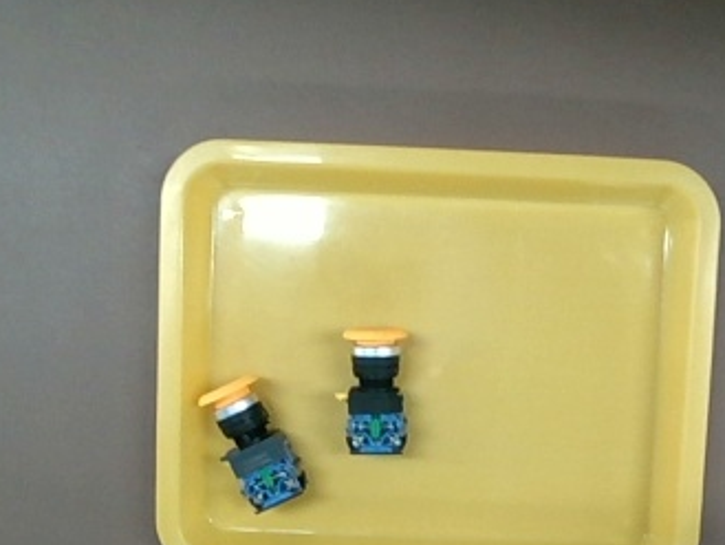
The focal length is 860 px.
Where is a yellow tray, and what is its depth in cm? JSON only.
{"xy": [547, 303], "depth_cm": 54.2}
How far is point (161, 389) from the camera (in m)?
0.52
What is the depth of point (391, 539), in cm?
55.2
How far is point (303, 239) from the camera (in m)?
0.54
